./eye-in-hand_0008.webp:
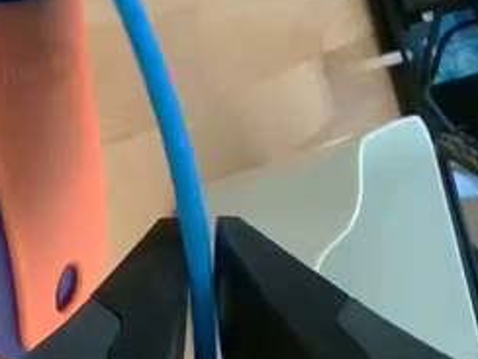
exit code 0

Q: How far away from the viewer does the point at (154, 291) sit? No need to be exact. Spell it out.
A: Eight centimetres
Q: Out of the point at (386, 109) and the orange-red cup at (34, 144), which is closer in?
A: The orange-red cup at (34, 144)
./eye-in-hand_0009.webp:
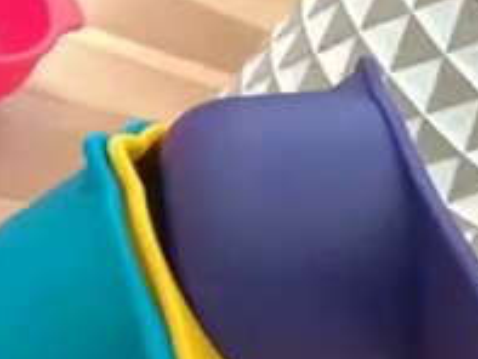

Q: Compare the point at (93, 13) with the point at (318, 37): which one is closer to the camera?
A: The point at (318, 37)
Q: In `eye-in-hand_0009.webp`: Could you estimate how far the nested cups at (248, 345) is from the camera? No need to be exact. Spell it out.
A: Thirteen centimetres
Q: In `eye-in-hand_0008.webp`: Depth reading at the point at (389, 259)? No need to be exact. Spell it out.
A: Thirty-six centimetres
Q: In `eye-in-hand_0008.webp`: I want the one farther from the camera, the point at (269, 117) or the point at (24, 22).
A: The point at (269, 117)
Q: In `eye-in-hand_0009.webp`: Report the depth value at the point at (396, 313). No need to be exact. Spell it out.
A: Twelve centimetres
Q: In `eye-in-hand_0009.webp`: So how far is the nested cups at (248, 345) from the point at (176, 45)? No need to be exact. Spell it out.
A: Twenty-six centimetres
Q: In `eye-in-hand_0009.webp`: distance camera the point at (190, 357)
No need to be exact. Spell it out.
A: Twelve centimetres
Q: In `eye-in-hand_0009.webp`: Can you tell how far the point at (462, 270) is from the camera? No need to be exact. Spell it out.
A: Ten centimetres
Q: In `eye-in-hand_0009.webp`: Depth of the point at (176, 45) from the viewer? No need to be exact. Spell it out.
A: Thirty-seven centimetres
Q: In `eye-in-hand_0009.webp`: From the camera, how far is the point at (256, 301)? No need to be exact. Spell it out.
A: Twelve centimetres
